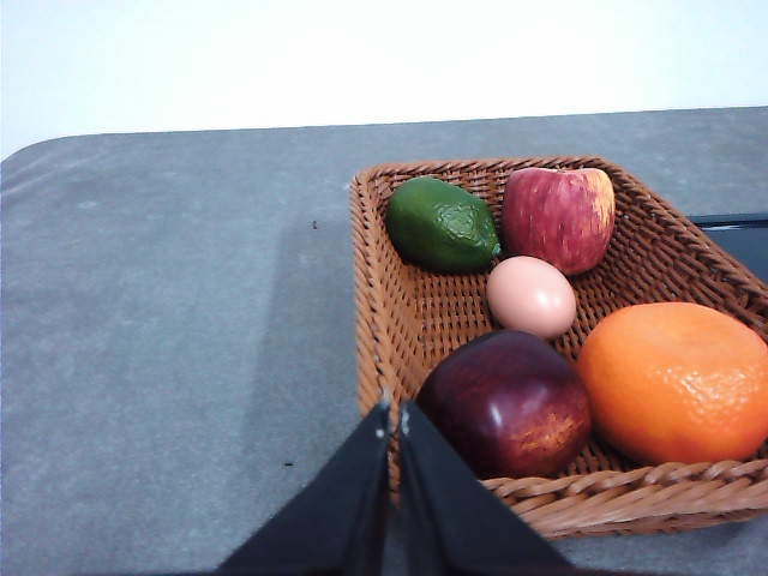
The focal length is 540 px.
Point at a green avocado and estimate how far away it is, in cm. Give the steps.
Location: (443, 223)
Edge pixels: (386, 208), (500, 248)
Apparent size = √((500 − 386)² + (248 − 208)²) = 121 px
Real size ≈ 8.2 cm
Distance from the camera = focal length × real size / apparent size = 540 × 8.2 / 121 = 36.6 cm
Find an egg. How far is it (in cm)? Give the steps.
Location: (531, 297)
Edge pixels: (487, 283), (574, 308)
Apparent size = √((574 − 487)² + (308 − 283)²) = 91 px
Real size ≈ 5.0 cm
Distance from the camera = focal length × real size / apparent size = 540 × 5.0 / 91 = 29.7 cm
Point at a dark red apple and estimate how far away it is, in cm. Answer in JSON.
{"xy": [510, 405], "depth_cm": 19.6}
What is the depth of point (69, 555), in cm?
21.9
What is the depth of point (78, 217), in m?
0.480
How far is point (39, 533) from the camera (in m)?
0.227
